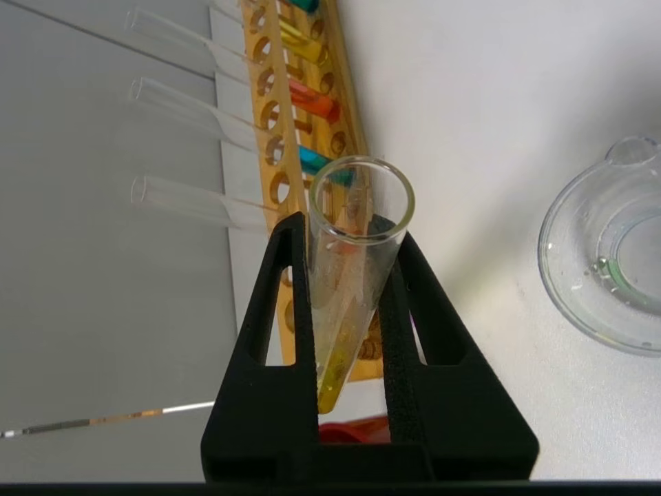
[request] dist the surface at x=107, y=316 to the surface at x=181, y=394 (cm)? Tell me briefly.
[reply] About 10.0 centimeters apart.
[request] depth from camera for the surface at x=341, y=49
Use cm. Tell me briefly.
[reply] 38.0 centimeters or so.
[request] In this image, is the surface at x=542, y=127 over 10 centimeters away from the camera?
[reply] Yes
[request] does the surface at x=639, y=222 exceed 10 centimeters in distance from the camera
[reply] Yes
